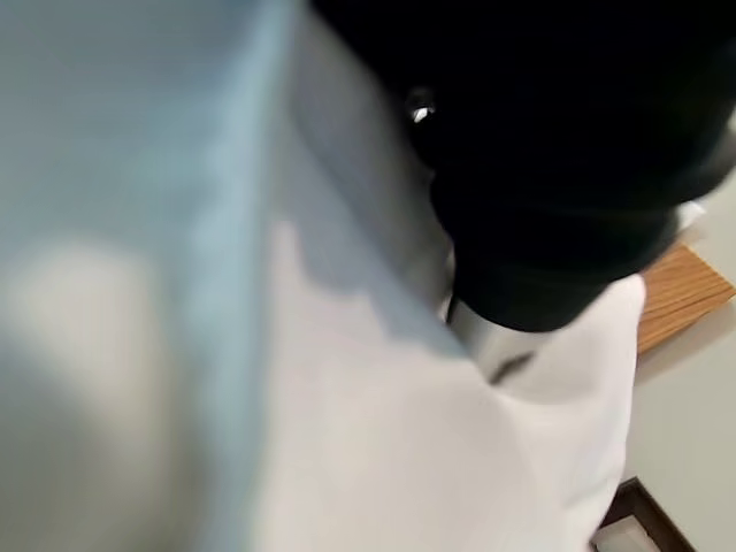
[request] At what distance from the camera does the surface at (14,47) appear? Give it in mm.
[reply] Roughly 102 millimetres.
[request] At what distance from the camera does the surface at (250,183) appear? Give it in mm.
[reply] Roughly 117 millimetres.
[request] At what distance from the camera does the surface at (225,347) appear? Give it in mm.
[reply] Roughly 114 millimetres.
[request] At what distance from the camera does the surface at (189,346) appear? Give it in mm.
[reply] Roughly 112 millimetres.
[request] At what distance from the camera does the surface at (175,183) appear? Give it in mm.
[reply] Roughly 114 millimetres.
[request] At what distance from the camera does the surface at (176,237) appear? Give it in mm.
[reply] Roughly 113 millimetres.
